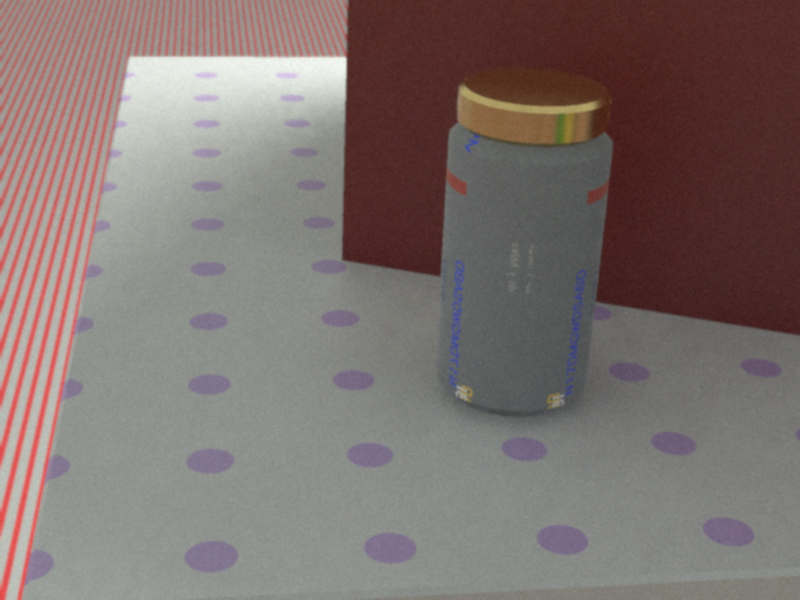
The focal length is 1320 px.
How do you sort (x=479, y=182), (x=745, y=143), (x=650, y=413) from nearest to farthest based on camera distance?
(x=479, y=182) → (x=650, y=413) → (x=745, y=143)

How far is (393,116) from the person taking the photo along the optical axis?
61.6cm

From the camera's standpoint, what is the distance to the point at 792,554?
44.2cm

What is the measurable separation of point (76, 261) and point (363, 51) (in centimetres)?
166.3

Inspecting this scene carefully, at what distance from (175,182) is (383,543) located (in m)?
0.36

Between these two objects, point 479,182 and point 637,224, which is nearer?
point 479,182

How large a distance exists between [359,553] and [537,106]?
0.546ft

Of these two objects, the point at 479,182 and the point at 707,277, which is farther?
the point at 707,277

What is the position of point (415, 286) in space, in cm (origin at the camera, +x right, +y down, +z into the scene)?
(0.7, -0.6, 62.9)

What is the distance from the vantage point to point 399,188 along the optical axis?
629 mm

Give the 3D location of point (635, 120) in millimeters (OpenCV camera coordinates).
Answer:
(104, -79, 581)

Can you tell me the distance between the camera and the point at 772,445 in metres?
0.51

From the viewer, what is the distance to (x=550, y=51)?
0.58m

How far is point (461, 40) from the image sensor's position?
591 millimetres

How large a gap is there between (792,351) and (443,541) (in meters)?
0.22

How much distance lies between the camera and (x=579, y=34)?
22.60 inches

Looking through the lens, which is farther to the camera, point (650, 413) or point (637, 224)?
point (637, 224)

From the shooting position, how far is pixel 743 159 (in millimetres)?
573

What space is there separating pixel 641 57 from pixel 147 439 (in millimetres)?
264

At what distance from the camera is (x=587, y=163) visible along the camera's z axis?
0.48 metres

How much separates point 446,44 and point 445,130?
0.131ft

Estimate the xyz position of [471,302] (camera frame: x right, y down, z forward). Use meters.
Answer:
(0.027, 0.001, 0.500)

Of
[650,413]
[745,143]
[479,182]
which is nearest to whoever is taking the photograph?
[479,182]
